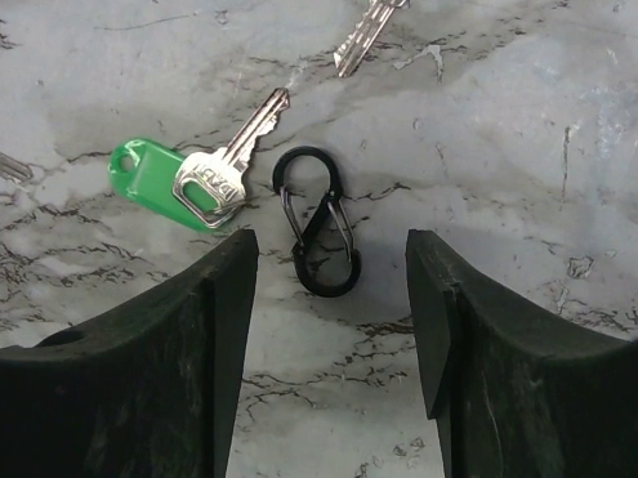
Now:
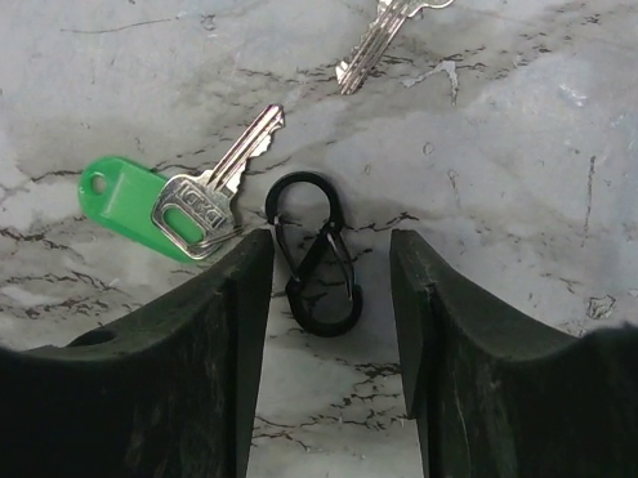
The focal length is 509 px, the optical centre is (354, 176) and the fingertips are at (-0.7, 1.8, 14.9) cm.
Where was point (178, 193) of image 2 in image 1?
[195, 169]
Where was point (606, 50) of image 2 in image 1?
[575, 31]
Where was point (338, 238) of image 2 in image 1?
[337, 207]
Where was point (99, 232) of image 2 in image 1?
[126, 206]
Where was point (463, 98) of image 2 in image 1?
[447, 77]
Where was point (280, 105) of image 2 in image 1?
[285, 88]
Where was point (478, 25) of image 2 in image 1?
[459, 12]
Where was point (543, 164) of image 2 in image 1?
[521, 135]
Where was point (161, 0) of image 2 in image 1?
out of view
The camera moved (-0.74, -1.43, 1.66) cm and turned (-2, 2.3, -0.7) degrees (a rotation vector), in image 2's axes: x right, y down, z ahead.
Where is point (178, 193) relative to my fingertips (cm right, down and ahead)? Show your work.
Same point in image 1: (195, 169)
Lens distortion: small
Without the rotation = (195, 169) rotated by (2, -2.3, 0.7) degrees = (172, 149)
Shift in y = 149 - 193 = -44 px
Pixels from centre = 149 - 176 = -27 px
Depth = (focal length * move down - pixels from centre * move ahead) / shift = (509 * (-1.43) - (-27) * 1.66) / (-44) = (-727.87 - (-44.82)) / (-44) = -683.05 / (-44) = 15.5 cm
Right of the camera = (x - centre x) * depth / focal length = (178 - 354) * 15.5 / 509 = -5.4 cm
Down from the camera = (y - centre y) * depth / focal length = (193 - 176) * 15.5 / 509 = 0.5 cm
Offset = (right, down, depth) - fingertips = (-5.4, 0.5, 15.5) - (-0.7, 1.8, 14.9) = (-4.7, -1.3, 0.6) cm
Between the fingers? maybe
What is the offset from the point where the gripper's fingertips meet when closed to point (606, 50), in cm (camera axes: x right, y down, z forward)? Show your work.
Same point in image 1: (575, 31)
Lens distortion: small
Without the rotation = (575, 31) rotated by (2, -2.3, 0.7) degrees = (555, 17)
Shift in x = 555 - 606 = -51 px
Pixels from centre = 555 - 354 = 201 px
Depth = (focal length * move right - pixels from centre * move ahead) / shift = (509 * (-0.74) - 201 * 1.66) / (-51) = (-376.66 - 333.66) / (-51) = -710.32 / (-51) = 13.9 cm
Right of the camera = (x - centre x) * depth / focal length = (606 - 354) * 13.9 / 509 = 6.9 cm
Down from the camera = (y - centre y) * depth / focal length = (50 - 176) * 13.9 / 509 = -3.4 cm
Offset = (right, down, depth) - fingertips = (6.9, -3.4, 13.9) - (-0.7, 1.8, 14.9) = (7.6, -5.2, -1.0) cm
Between the fingers? no
